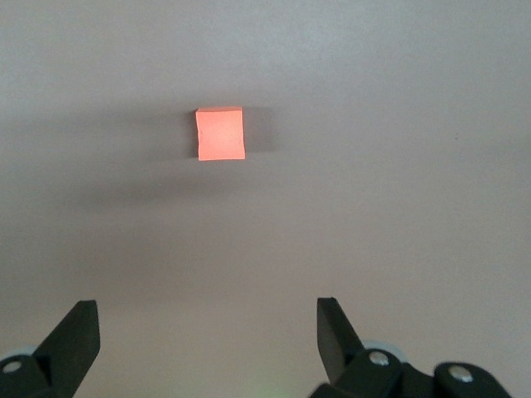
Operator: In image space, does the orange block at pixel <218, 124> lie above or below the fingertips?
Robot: above
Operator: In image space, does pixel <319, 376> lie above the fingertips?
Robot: no
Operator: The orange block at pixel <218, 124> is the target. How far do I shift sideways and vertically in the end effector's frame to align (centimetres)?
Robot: left 0.4 cm and up 8.1 cm
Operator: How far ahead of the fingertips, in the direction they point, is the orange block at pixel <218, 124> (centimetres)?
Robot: 31.6 cm
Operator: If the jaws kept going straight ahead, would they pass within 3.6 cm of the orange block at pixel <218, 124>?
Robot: no
